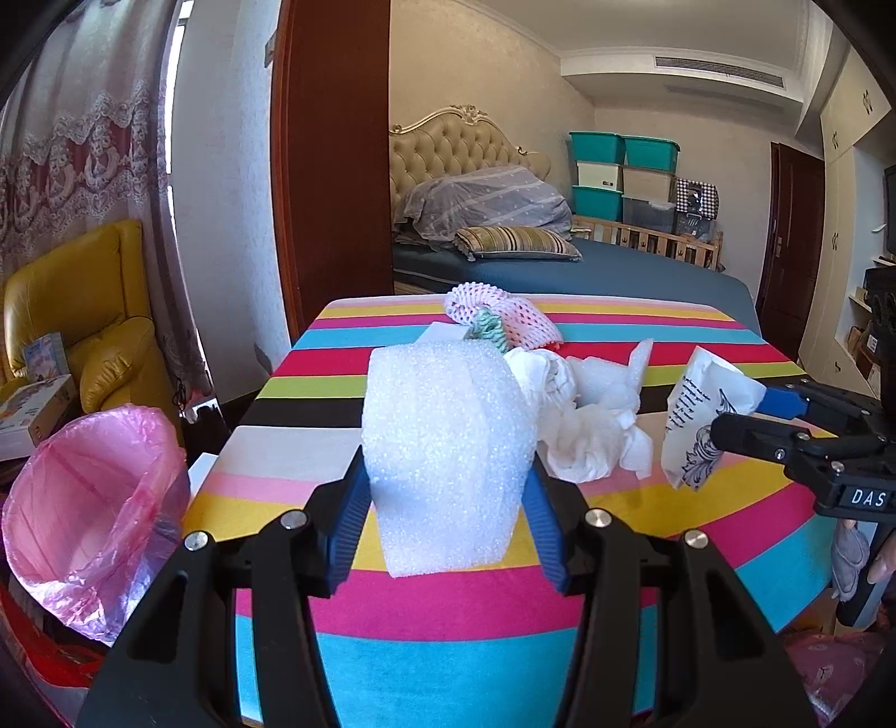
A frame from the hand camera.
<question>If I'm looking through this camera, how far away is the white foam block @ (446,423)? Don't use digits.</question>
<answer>ten centimetres</answer>
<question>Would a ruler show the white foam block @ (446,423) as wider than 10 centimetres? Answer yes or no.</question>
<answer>no</answer>
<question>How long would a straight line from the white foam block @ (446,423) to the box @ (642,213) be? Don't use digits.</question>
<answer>three hundred sixty-two centimetres</answer>
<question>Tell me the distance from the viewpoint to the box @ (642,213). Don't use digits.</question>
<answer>two hundred seventy-six centimetres</answer>
